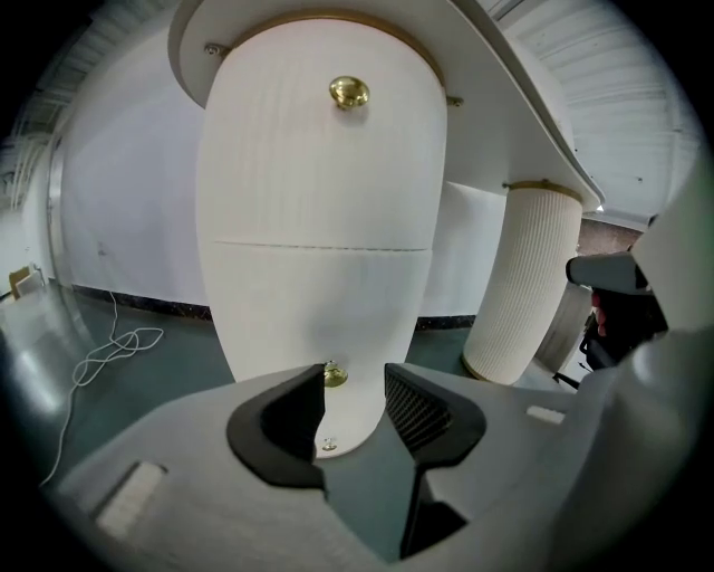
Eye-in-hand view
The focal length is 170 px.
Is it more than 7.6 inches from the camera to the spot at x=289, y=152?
no

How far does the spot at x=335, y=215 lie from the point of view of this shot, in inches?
4.6

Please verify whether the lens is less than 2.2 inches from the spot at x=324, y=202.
no

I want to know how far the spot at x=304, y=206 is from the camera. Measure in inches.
4.3

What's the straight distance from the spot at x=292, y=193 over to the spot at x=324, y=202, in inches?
0.9

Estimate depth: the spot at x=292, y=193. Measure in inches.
4.2

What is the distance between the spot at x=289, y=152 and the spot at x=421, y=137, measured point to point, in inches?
4.6

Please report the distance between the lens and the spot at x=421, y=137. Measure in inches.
4.7

